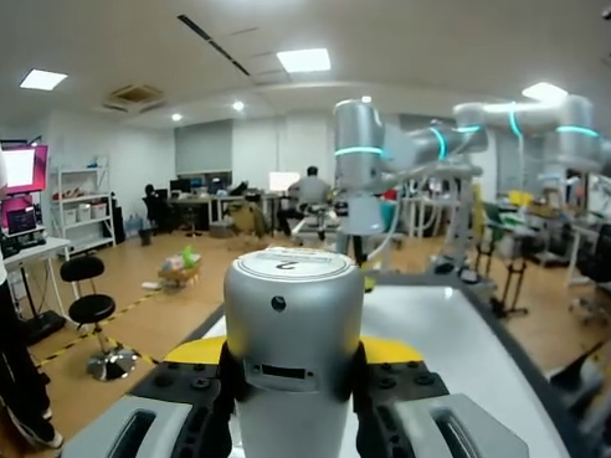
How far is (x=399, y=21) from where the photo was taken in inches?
71.68

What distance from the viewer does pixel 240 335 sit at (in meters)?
0.08

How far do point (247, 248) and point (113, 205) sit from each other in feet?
9.28

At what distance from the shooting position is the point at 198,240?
4.56m

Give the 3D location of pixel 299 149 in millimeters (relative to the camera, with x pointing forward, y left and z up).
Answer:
(4910, 103, 1528)

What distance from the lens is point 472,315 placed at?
0.51 m

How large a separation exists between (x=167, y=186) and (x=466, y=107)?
6053mm

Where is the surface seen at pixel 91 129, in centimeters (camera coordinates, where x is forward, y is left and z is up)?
(332.3, 385.4, 178.8)

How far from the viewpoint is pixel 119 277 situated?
2.60m

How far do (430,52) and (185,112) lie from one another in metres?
4.27

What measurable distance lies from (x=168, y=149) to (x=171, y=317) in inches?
187.91

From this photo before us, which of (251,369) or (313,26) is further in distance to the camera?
(313,26)

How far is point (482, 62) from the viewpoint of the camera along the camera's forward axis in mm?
2193

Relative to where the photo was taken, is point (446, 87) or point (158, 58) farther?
point (446, 87)

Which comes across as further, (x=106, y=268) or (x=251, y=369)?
(x=106, y=268)

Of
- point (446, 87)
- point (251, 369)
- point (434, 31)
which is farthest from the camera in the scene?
point (446, 87)

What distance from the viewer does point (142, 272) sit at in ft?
9.27

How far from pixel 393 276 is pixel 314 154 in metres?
4.37

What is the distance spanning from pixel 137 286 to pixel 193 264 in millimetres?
727

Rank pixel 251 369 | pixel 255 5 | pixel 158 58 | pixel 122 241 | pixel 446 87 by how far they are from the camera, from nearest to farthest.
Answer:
pixel 251 369 → pixel 255 5 → pixel 158 58 → pixel 446 87 → pixel 122 241

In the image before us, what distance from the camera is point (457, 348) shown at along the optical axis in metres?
0.40

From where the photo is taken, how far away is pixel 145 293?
2261 millimetres

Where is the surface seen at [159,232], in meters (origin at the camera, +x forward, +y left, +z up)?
(5.044, 3.125, -0.089)
